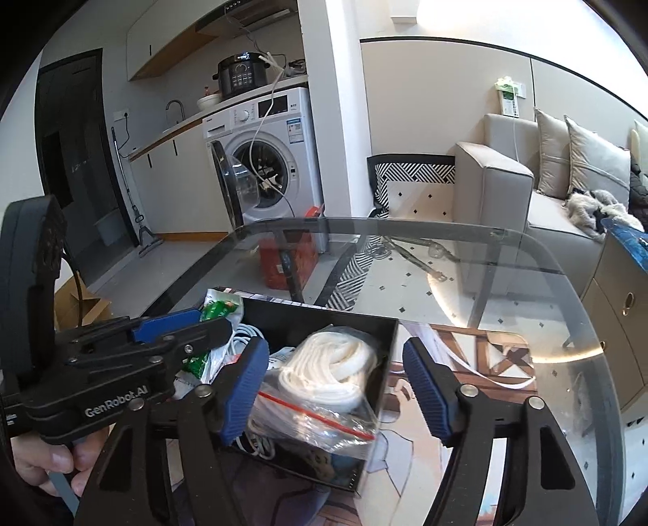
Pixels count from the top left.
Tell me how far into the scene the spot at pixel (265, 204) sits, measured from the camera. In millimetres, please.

1170mm

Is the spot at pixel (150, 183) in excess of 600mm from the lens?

yes

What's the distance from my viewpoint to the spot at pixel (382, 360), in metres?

0.157m

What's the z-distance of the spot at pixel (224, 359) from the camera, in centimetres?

16.0cm

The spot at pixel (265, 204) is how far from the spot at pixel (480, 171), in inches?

38.3in

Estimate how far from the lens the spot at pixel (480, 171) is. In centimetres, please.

63.1cm

